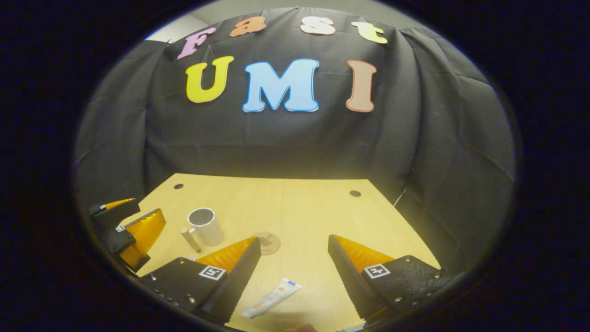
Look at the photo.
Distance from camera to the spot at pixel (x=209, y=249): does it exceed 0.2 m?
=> Yes.
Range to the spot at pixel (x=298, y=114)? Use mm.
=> Around 629 mm.
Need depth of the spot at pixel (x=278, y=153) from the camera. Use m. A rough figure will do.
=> Around 0.70 m.
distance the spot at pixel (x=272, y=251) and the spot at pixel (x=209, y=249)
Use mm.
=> Around 177 mm.
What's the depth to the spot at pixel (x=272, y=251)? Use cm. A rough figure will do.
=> Around 33 cm.
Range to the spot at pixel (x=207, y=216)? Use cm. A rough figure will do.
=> Around 33 cm.
